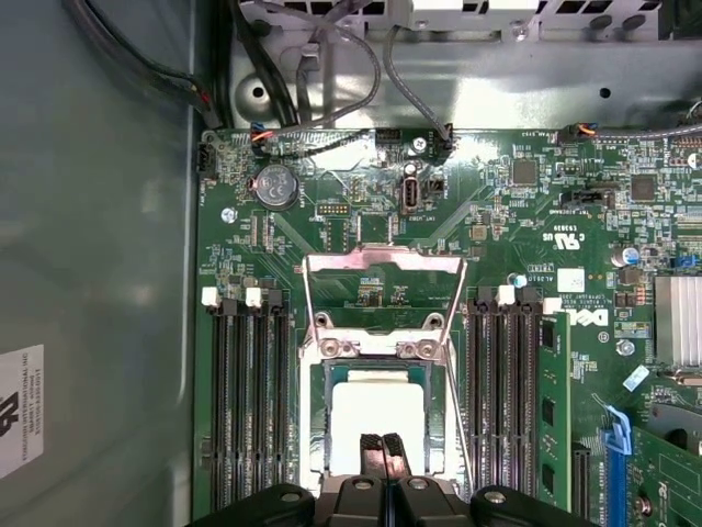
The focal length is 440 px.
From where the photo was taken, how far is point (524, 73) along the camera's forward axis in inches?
9.01

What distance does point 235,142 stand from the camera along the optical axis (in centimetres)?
21.8

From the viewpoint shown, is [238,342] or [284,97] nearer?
[238,342]

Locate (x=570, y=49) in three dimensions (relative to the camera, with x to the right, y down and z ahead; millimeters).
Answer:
(118, -117, 229)

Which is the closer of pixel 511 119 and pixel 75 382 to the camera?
pixel 75 382

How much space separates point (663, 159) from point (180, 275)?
24.2 centimetres

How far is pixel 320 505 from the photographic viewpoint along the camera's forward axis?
9.9 cm

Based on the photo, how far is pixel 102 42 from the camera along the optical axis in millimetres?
132

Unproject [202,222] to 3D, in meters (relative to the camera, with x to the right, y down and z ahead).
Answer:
(-0.074, -0.024, 0.217)

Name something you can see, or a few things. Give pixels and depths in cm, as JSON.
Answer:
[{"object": "cpu cover", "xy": [385, 256], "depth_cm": 15.5}]

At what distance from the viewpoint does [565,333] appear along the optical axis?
0.180 m

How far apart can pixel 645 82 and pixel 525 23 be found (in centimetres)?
13.2

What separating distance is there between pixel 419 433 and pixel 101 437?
131mm

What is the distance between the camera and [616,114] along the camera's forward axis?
0.227 meters

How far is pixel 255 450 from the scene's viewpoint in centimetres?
21.0

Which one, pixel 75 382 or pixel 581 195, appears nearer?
pixel 75 382

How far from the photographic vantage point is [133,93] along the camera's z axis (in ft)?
0.530
